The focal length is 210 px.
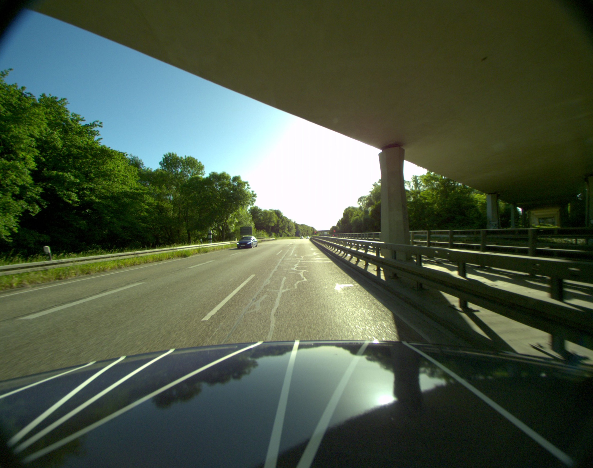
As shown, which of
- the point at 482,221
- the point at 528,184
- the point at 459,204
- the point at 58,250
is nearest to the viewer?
the point at 58,250

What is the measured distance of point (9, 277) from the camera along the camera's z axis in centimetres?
666

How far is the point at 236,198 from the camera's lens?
33.9 m

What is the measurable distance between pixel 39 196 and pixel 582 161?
38218 mm

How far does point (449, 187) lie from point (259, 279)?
4154 cm

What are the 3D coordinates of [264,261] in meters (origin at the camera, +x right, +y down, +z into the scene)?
(-1.99, 1.53, 12.64)

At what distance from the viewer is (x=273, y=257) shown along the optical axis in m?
15.1

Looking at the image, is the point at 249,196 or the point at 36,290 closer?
the point at 36,290

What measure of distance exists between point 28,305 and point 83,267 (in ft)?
12.6

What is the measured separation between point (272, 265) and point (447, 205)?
3329 centimetres

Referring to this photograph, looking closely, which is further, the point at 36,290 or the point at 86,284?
the point at 86,284

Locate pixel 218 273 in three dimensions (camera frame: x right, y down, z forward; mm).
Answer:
(-3482, 1636, 9148)

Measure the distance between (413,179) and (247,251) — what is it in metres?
58.2

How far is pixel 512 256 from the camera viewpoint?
18.3 ft

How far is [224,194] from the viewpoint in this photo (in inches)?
1277

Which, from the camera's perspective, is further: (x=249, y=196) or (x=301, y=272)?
(x=249, y=196)

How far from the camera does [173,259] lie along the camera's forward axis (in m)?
14.4

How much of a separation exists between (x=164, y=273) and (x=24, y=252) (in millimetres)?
14023

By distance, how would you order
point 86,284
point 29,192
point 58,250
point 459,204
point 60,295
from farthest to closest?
point 459,204 > point 58,250 > point 29,192 > point 86,284 > point 60,295

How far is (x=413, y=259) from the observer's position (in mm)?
4827

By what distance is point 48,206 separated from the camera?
737 inches

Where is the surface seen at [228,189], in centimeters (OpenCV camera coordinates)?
(-1215, -823, 3668)

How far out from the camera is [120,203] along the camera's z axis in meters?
23.3
